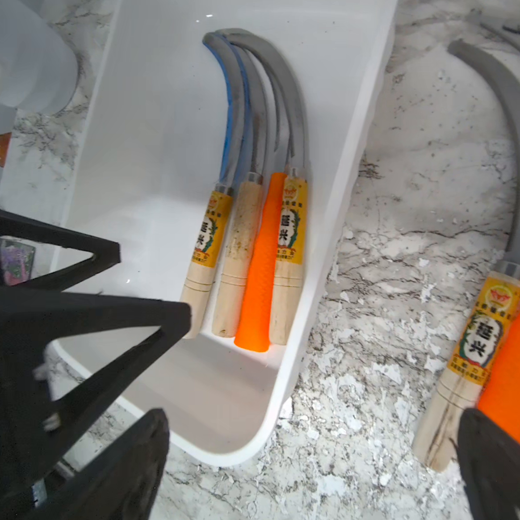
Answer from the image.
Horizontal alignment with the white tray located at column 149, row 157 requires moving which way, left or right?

Left

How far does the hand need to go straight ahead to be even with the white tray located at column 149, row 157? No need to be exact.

Roughly 0.25 m

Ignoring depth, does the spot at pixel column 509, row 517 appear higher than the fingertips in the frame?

No

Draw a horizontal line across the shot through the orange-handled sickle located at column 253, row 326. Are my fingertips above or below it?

Below

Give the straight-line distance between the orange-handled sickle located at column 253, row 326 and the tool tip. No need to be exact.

Roughly 0.16 m

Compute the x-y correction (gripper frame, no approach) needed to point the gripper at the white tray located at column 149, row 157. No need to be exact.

Left by 0.16 m; up by 0.04 m

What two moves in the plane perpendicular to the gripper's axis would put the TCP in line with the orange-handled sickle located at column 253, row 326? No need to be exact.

Left by 0.04 m; down by 0.07 m

